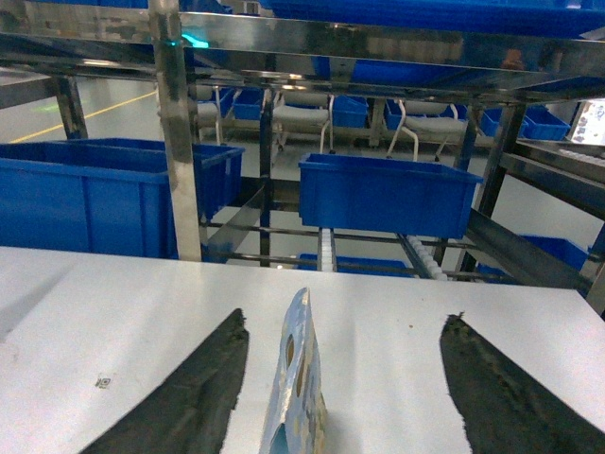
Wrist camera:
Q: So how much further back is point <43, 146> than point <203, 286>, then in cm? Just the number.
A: 41.3
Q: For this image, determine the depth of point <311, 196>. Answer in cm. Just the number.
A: 101.1
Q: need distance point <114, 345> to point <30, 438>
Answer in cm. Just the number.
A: 11.8
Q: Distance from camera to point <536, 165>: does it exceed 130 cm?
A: no
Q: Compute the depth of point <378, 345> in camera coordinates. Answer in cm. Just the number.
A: 47.5
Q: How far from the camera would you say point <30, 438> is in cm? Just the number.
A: 34.8
